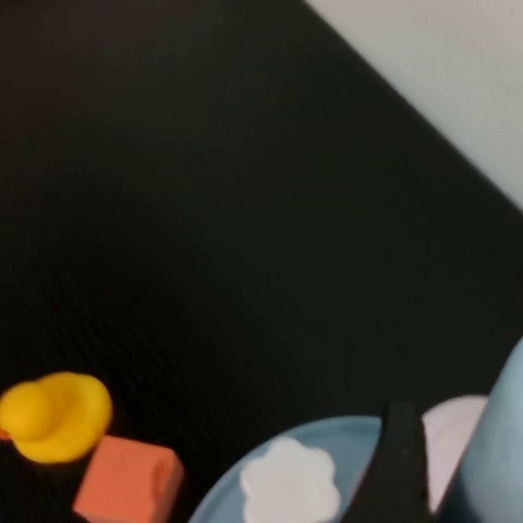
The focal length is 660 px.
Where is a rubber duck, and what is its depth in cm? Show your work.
Location: (55, 416)
Opposite edges: (56, 373), (56, 462)
Size in the image = 462 − 373 = 89 px
Actual size ≈ 4.8 cm
Depth = focal length × actual size ÷ size in the image = 660 × 4.8 ÷ 89 = 35.6 cm
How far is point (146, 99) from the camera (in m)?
0.503
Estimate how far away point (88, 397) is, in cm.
36.5
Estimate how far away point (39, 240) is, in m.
0.435
